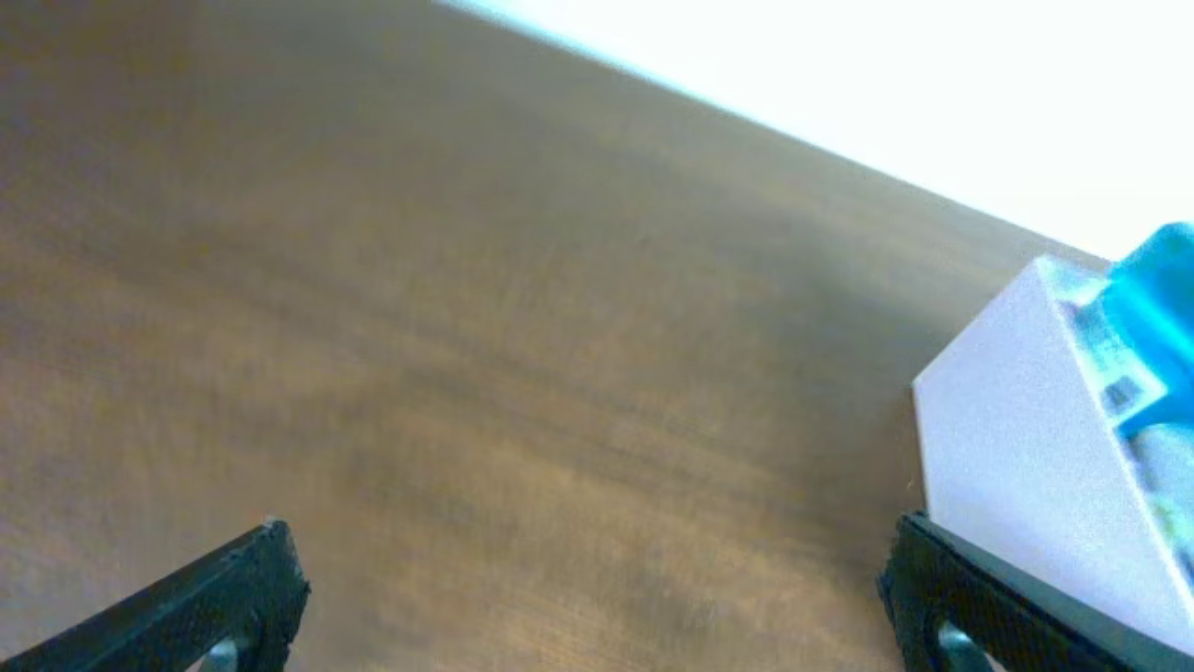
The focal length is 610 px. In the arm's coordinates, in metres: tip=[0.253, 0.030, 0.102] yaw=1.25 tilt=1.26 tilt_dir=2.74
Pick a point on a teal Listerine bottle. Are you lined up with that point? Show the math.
Teal Listerine bottle: at (1138, 320)
Going straight down, the gripper lands: below the image
Gap right in the image ~ 0.220 m
Gap up in the image ~ 0.128 m
Image right, in the arm's axes = (cos(yaw), sin(yaw)) = (cos(1.25), sin(1.25)) = (0.315, 0.949)
Image up, in the arm's axes = (-sin(yaw), cos(yaw)) = (-0.949, 0.315)
Move = gap right * image right + gap up * image up = 0.220 * (0.315, 0.949) + 0.128 * (-0.949, 0.315) = (-0.052, 0.249) m
New position = tip + move = (0.253, 0.030) + (-0.052, 0.249) = (0.201, 0.279) m
Distance to move = sqrt((-0.052)**2 + 0.249**2) = 0.254 m
Lined up (within 0.02 m)? 0.254 >= 0.02, so no
